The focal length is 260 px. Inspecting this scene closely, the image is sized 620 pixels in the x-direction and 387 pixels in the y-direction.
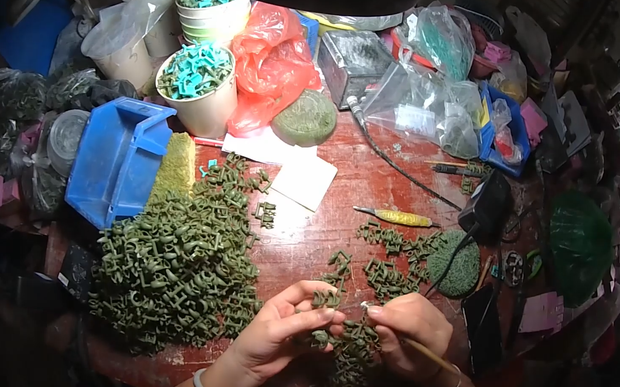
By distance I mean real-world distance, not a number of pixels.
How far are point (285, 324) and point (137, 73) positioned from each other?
495 mm

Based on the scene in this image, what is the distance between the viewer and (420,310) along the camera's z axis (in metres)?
0.211

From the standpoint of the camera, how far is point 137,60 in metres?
0.368

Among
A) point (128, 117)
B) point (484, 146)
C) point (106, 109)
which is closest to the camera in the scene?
point (106, 109)

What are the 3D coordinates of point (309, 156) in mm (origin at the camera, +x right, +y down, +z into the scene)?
(-1, -57, 404)

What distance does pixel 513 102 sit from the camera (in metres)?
0.449

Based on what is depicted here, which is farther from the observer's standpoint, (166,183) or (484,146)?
(484,146)

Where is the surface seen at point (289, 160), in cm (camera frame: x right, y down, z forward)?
(-3.1, -5.1, 39.8)

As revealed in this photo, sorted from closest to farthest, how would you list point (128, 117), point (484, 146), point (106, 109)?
point (106, 109) → point (128, 117) → point (484, 146)

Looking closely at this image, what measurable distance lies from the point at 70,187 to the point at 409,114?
22.13 inches

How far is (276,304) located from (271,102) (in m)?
0.295

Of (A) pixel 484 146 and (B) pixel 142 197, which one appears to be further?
(A) pixel 484 146

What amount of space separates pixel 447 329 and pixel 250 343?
7.82 inches

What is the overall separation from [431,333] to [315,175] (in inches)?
10.76

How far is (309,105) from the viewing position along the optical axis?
1.319ft

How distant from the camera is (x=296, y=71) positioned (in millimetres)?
416

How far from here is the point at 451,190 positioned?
0.420 meters

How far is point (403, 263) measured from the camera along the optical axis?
0.368 metres

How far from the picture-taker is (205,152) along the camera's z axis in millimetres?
394

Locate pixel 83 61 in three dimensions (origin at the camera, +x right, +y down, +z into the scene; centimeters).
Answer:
(-45.3, -26.7, 32.5)

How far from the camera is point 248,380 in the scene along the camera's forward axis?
0.230 metres

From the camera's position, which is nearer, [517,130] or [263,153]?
[263,153]

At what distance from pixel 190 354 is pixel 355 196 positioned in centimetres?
34.1
